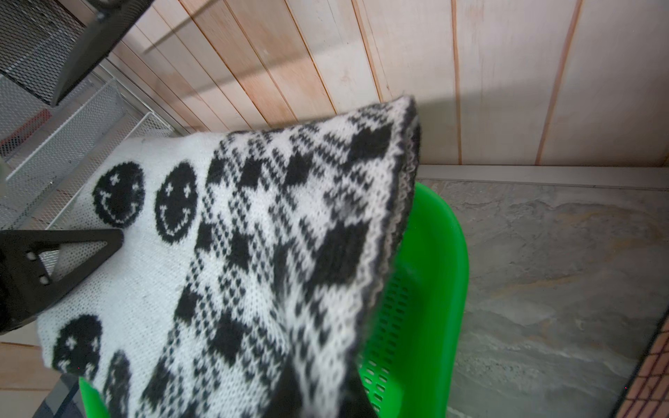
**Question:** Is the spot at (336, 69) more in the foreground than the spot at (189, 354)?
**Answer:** No.

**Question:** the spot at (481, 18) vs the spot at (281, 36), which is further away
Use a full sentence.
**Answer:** Of the spot at (481, 18) and the spot at (281, 36), the camera is farther from the spot at (281, 36).

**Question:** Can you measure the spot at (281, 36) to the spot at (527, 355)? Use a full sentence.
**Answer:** The real-world distance between the spot at (281, 36) and the spot at (527, 355) is approximately 367 mm.

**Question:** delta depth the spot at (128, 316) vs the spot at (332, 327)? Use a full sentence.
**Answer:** The distance from the camera to the spot at (128, 316) minus the distance to the spot at (332, 327) comes out to 135 mm.

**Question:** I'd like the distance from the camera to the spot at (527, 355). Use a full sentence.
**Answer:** The picture puts the spot at (527, 355) at a depth of 167 mm.

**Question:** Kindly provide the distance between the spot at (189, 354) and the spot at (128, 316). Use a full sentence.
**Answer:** The distance of the spot at (189, 354) from the spot at (128, 316) is about 87 mm.

